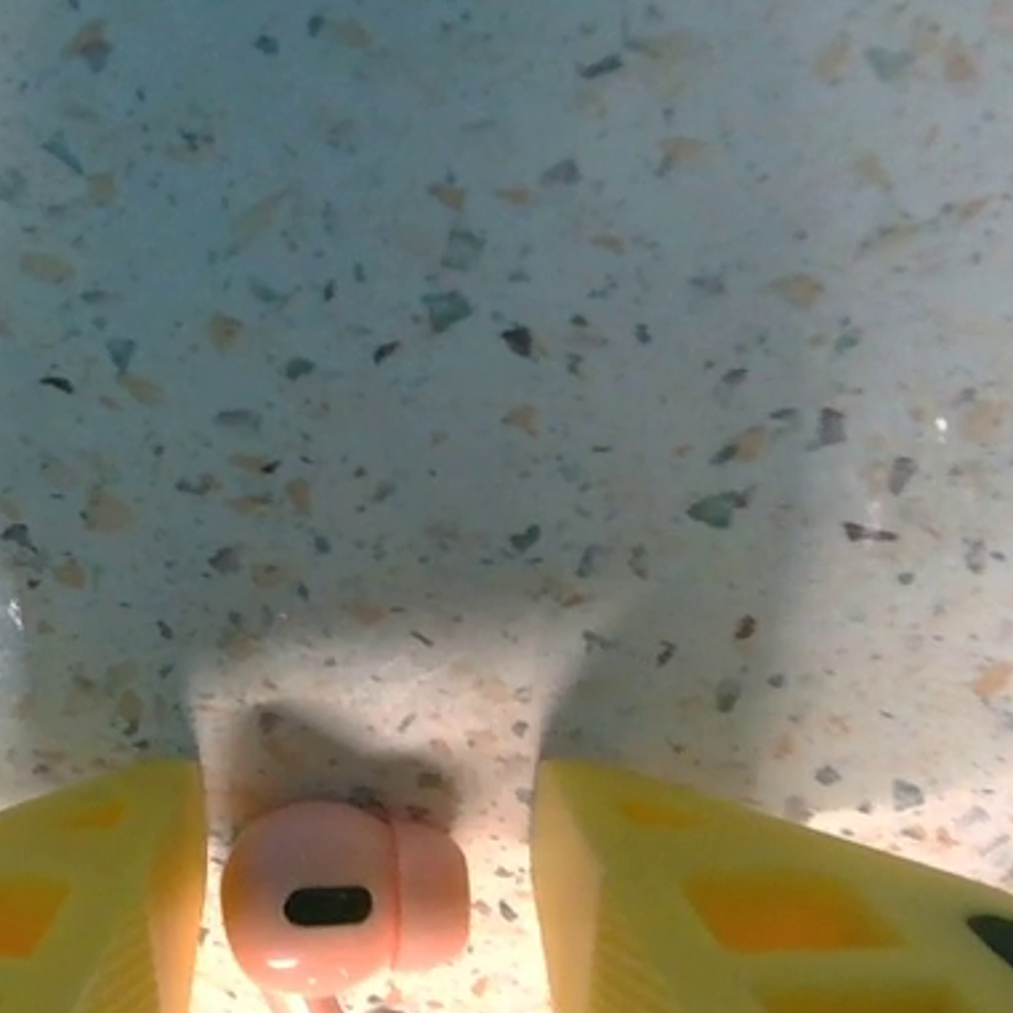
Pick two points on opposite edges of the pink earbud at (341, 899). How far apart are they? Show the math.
Actual size ≈ 1.9 cm
Endpoints: (252, 976), (430, 824)
Size in the image = √((430 - 252)² + (976 - 824)²) = 234 px
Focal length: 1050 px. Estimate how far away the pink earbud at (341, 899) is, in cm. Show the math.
Distance from the camera = focal length · actual size / size in the image = 1050 · 1.9 / 234 = 8.5 cm
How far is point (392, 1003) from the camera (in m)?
0.11
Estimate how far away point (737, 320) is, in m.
0.07
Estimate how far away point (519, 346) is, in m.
0.07
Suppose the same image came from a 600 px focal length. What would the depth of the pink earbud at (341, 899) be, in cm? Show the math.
Distance from the camera = focal length · actual size / size in the image = 600 · 1.9 / 234 = 4.9 cm
